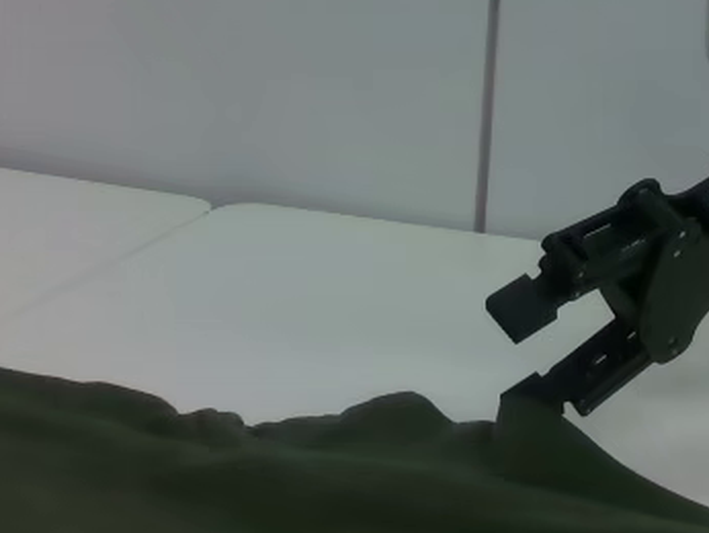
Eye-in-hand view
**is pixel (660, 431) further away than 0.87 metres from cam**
nope

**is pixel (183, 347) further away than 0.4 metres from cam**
yep

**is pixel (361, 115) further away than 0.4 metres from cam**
yep

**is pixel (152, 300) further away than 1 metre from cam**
nope

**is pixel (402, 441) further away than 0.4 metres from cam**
yep

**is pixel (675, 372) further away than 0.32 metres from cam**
yep

